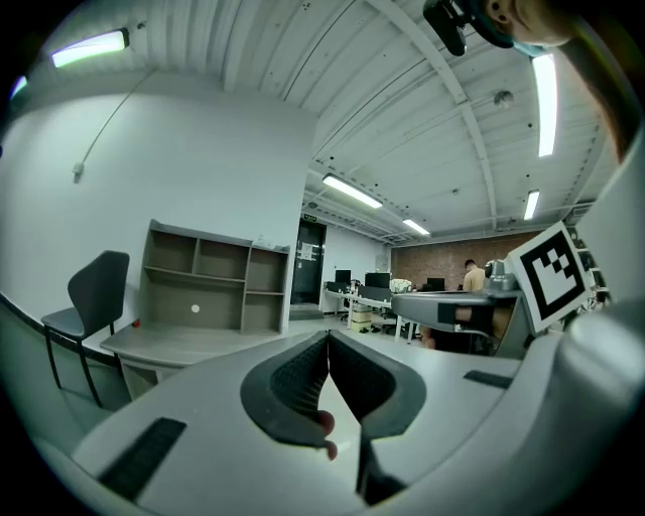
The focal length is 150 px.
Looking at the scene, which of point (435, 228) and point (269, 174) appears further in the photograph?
point (435, 228)

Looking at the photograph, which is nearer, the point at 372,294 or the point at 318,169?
the point at 318,169

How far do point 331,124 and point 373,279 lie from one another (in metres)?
2.668

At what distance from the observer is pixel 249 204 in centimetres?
99.1

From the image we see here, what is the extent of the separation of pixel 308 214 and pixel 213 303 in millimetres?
2995

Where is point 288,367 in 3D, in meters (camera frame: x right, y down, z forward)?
(-0.018, 0.056, 0.065)

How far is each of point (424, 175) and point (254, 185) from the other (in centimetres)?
261.0

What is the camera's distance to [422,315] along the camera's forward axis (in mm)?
128

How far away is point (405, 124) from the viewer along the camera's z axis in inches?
52.22

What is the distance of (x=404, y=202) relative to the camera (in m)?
3.066

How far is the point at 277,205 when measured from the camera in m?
1.107

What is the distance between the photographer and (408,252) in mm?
5164

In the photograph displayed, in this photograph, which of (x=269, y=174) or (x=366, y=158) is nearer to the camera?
(x=269, y=174)

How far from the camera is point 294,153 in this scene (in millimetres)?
1208

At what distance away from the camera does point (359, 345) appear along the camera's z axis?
0.082 m

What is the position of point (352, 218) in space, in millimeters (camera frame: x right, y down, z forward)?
(764, -1085, 4177)

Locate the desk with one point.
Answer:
[191,343]

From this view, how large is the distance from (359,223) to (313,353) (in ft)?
15.024
